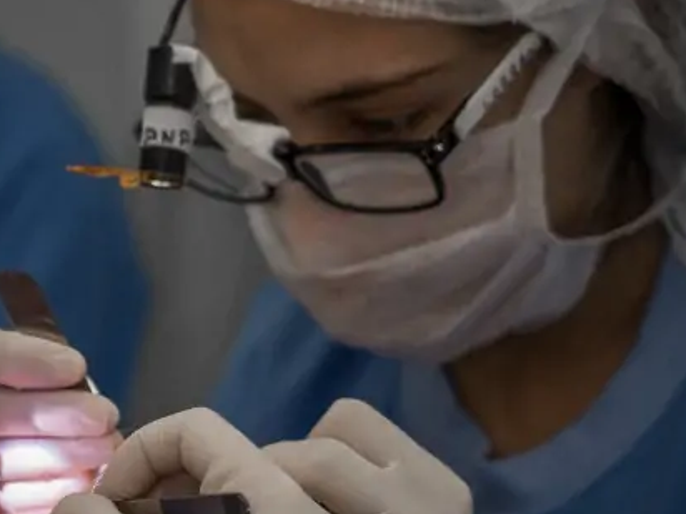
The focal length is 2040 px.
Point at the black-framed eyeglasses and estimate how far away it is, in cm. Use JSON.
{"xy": [355, 158], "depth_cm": 87.1}
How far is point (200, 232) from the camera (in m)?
1.18
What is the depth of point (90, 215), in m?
1.16
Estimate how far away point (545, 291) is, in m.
0.89
